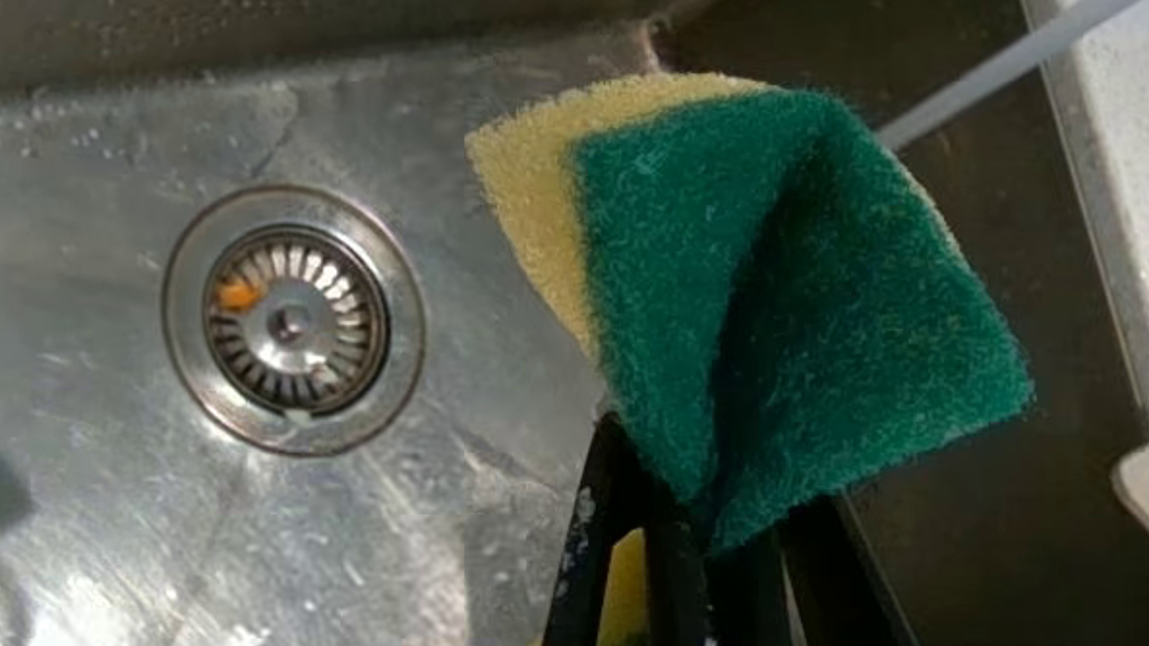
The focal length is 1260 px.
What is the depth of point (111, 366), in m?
0.50
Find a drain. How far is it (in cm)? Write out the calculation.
Position in the image: (291, 310)
Edge pixels: (292, 188), (292, 451)
Size in pixels = 451 - 188 = 263 px
Actual size ≈ 11.6 cm
Distance from the camera = focal length * actual size / size in pixels = 1260 * 11.6 / 263 = 55.6 cm
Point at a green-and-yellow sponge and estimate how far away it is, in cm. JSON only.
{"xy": [730, 238], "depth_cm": 11.4}
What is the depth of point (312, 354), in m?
0.55
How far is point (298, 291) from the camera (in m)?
0.55
